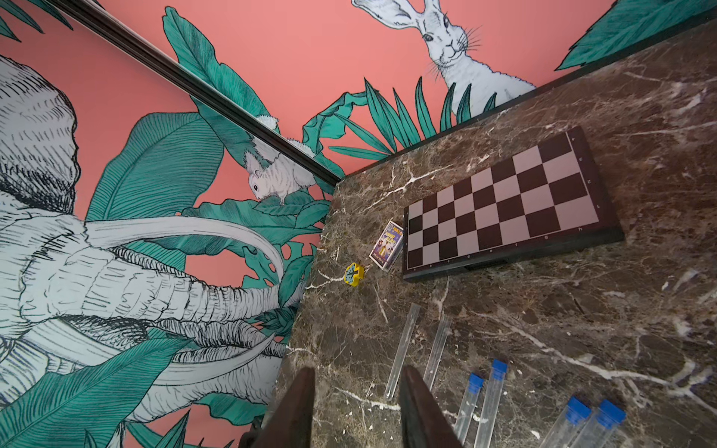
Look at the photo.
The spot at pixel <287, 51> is 32.2 centimeters above the table.
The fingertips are 29.1 centimeters off the table.
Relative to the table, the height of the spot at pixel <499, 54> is 7.0 centimeters.
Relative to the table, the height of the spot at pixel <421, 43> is 16.3 centimeters.
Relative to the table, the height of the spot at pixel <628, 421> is 0.0 centimeters.
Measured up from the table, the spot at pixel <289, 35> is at 33.3 centimeters.
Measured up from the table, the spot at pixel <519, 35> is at 8.1 centimeters.
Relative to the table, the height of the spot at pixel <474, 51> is 9.8 centimeters.
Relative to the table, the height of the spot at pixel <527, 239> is 2.9 centimeters.
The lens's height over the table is 36.2 centimeters.
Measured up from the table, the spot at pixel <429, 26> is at 17.5 centimeters.
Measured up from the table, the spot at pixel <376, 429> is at 0.0 centimeters.
